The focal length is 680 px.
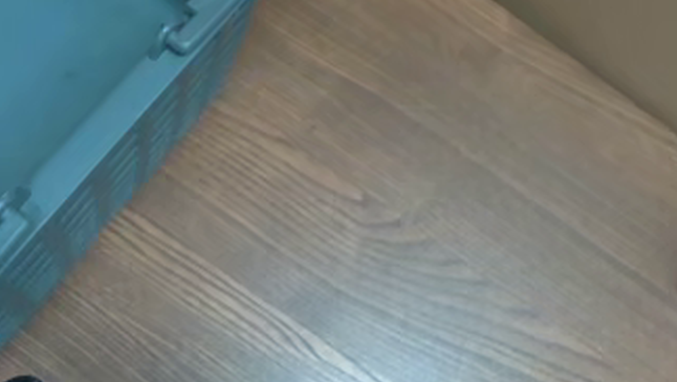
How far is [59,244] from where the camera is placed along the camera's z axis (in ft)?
1.297

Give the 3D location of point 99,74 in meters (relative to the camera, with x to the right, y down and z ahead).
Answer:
(-0.189, -0.093, 0.560)

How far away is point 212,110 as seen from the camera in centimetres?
58.2

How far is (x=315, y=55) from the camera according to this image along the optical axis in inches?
24.32

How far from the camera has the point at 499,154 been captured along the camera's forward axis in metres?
0.626

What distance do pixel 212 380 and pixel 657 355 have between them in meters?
0.393

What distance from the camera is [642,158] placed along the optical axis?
0.659m

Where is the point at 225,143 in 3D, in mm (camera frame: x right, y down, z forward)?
(-92, -39, 577)

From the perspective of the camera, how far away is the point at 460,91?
637 millimetres

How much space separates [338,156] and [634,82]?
1.048 ft

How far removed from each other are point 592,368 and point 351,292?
0.226 meters

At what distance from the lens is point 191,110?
0.489m

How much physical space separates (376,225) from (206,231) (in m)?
0.140

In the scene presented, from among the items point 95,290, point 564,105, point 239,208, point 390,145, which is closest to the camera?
point 95,290

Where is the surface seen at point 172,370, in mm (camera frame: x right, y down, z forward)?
(-121, 132, 519)

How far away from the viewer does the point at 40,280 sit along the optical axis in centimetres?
42.4

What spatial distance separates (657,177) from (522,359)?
0.241 metres

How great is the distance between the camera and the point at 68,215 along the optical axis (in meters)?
0.356

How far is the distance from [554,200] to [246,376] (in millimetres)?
317

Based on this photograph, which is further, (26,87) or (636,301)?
(636,301)

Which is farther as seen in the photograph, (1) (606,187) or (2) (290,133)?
(1) (606,187)

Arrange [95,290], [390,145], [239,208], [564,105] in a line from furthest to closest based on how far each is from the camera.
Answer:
1. [564,105]
2. [390,145]
3. [239,208]
4. [95,290]
